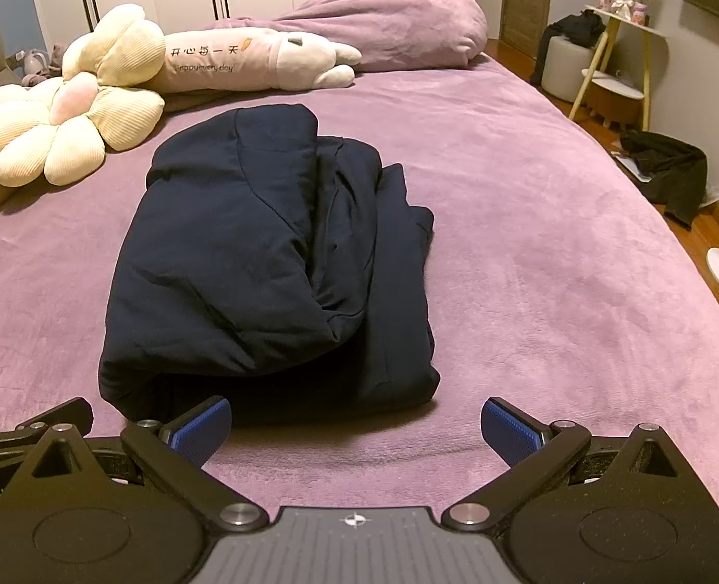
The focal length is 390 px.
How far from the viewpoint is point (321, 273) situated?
0.242m

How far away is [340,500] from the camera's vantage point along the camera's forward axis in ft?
0.772

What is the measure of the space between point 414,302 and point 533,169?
0.345m

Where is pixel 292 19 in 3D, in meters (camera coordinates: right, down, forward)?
(-0.169, -0.704, 0.810)

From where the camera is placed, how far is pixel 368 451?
0.259 meters

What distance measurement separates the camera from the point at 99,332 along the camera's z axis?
349 mm

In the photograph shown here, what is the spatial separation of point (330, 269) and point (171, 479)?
0.621ft

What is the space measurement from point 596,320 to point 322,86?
2.274ft

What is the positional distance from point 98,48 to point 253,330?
2.849 ft

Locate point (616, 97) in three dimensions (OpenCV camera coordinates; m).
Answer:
(1.398, -1.079, 1.581)

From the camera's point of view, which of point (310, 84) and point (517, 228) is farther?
point (310, 84)

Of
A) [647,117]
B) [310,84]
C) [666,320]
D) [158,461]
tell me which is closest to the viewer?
[158,461]

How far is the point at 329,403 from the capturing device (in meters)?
0.256

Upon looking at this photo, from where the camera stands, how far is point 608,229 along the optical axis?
0.409 metres

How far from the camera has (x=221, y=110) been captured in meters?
0.724

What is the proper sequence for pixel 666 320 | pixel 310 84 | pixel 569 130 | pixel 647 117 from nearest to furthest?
pixel 666 320 → pixel 569 130 → pixel 310 84 → pixel 647 117

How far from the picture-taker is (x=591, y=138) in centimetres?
61.0

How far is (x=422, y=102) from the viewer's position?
2.186ft

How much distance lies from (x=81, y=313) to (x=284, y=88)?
620 millimetres

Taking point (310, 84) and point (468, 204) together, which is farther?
point (310, 84)

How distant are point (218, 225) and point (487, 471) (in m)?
0.259

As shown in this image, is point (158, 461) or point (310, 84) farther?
point (310, 84)

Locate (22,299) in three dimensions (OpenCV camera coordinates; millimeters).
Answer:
(-472, 4, 391)
